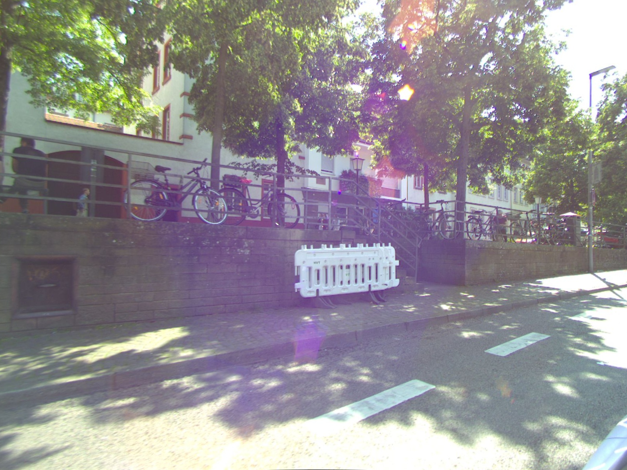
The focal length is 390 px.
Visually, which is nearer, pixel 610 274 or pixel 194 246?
pixel 194 246

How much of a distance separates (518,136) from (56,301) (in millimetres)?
14669

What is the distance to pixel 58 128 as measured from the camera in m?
16.3

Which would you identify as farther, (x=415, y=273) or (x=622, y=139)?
(x=622, y=139)

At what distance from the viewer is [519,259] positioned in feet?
37.8

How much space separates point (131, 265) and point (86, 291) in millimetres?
652

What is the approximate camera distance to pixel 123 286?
5.65m

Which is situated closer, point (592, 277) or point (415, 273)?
point (415, 273)

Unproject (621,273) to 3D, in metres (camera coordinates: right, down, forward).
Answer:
(10.32, 1.24, 12.90)

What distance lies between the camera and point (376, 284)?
7.67m

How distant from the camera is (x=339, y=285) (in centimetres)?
726

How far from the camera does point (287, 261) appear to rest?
23.5 ft

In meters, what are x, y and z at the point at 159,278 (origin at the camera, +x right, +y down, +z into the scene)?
(-2.33, 0.64, 5.93)

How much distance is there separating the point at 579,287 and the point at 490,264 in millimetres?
2120

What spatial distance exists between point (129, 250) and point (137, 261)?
7.5 inches

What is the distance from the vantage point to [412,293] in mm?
8485

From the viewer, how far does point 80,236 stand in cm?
539

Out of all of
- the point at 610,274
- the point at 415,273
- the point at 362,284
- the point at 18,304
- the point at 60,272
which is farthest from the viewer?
the point at 610,274

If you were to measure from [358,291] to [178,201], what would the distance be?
12.9 ft

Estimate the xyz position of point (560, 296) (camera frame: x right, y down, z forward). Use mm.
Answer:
(5575, 1329, 8715)

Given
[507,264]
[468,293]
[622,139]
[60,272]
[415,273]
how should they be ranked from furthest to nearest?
1. [622,139]
2. [507,264]
3. [415,273]
4. [468,293]
5. [60,272]

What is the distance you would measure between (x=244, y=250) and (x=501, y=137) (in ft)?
32.1

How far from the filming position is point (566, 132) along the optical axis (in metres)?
12.7
